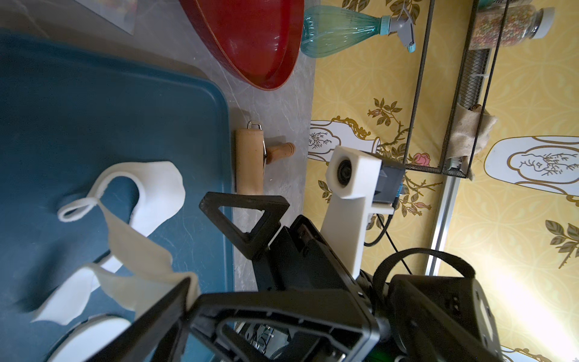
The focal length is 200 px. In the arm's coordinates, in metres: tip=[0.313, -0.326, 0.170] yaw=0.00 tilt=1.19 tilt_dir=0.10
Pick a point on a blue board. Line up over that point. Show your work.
Blue board: pixel (93, 111)
Spot straight below the gripper: (290, 289)
Offset right in the image ≈ 0.020 m (measured parallel to the ground, though from here the point appears left of the landing spot)
Offset up in the image ≈ 0.071 m
Image right, in the arm's axes = (cos(yaw), sin(yaw)) = (cos(0.00), sin(0.00)) = (1.000, 0.000)
Image up, in the arm's axes = (-sin(yaw), cos(yaw)) = (0.000, 1.000)
Move = offset right · image right + offset up · image up = 0.020 · (1.000, 0.000) + 0.071 · (0.000, 1.000) = (0.020, 0.071) m
Target = tip + move = (0.313, -0.326) + (0.020, 0.071) = (0.333, -0.255) m
Distance to move = √(0.020² + 0.071²) = 0.074 m
Lined up already (within 0.02 m)? 0.074 ≥ 0.02, so no
